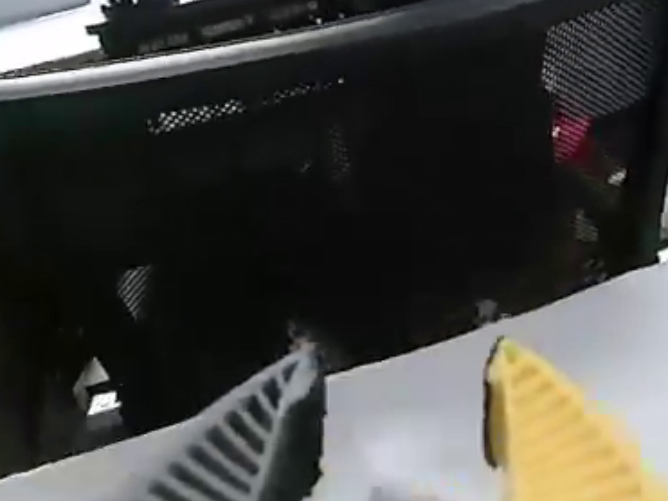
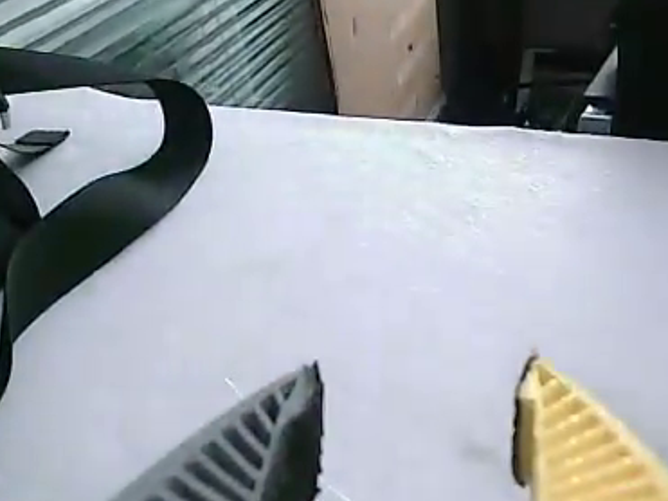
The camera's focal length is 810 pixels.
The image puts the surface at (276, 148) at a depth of 50.2 cm.
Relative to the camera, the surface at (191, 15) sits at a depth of 85.6 cm.
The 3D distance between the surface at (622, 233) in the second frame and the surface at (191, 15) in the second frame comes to 59.9 cm.
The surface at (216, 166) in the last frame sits 49.4 cm from the camera.
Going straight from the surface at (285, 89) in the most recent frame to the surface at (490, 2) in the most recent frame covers 87.3 cm.
